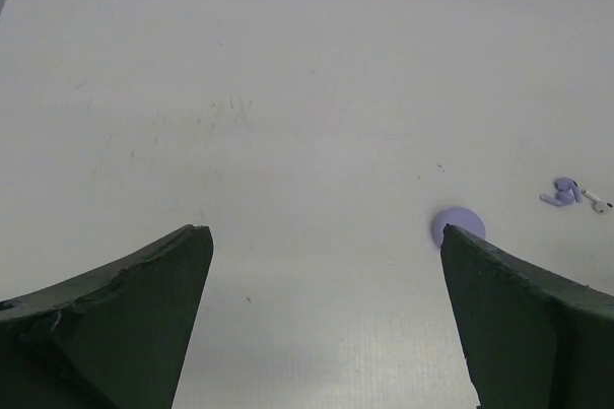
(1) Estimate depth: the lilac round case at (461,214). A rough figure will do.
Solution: 39 centimeters
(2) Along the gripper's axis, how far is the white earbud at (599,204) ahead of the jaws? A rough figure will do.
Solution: 17 centimeters
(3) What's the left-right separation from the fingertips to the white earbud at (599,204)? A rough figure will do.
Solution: 29 centimeters to the right
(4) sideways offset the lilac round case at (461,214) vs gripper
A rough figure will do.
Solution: 13 centimeters to the right
